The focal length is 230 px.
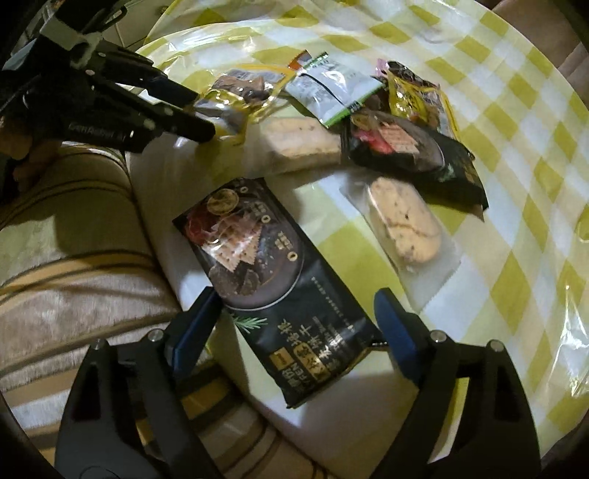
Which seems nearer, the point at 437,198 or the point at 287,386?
the point at 287,386

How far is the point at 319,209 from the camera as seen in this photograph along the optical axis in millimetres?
126

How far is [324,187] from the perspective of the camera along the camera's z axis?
13.1 cm

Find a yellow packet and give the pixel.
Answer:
(412, 96)

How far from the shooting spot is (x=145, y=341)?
0.060 m

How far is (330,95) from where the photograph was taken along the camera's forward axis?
0.437 ft

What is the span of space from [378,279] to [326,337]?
4.1 centimetres

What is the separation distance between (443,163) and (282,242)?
112 millimetres

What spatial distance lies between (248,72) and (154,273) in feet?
0.608

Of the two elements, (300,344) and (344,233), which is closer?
(300,344)

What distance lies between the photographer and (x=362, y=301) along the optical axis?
4.24 inches

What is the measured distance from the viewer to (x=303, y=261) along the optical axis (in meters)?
0.106

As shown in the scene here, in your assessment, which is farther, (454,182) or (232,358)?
(454,182)

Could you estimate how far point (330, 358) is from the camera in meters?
0.089

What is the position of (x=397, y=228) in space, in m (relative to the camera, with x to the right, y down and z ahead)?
(0.052, -0.001, 0.111)

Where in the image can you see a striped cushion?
(74, 258)

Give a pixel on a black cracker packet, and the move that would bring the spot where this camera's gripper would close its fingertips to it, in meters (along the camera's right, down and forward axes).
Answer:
(272, 280), offset (-0.013, -0.014, -0.027)

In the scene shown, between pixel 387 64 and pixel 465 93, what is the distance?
0.453 ft

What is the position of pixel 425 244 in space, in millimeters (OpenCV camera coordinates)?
(68, 8, 108)

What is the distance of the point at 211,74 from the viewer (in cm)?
18.1
